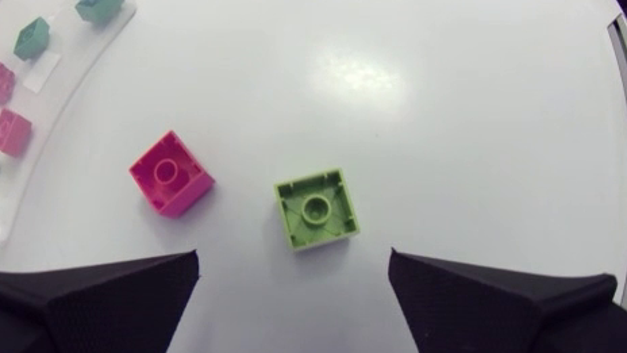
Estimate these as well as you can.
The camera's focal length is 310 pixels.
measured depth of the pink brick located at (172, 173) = 5.7 in
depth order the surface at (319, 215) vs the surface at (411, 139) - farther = the surface at (411, 139)
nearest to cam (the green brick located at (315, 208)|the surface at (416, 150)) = the green brick located at (315, 208)
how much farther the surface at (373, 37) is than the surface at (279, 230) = 1.4 in
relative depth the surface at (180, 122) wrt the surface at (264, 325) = 1.1 in
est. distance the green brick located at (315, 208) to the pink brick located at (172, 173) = 3.0 in
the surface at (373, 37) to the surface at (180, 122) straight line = 5.4 in
